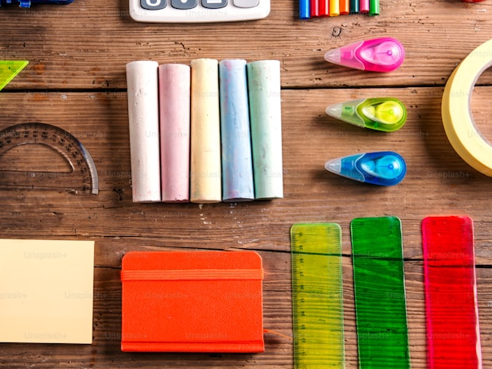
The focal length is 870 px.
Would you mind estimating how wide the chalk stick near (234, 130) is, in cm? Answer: 2.2 cm
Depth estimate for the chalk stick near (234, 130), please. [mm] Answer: 659 mm
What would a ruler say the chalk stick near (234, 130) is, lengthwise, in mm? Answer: 106 mm
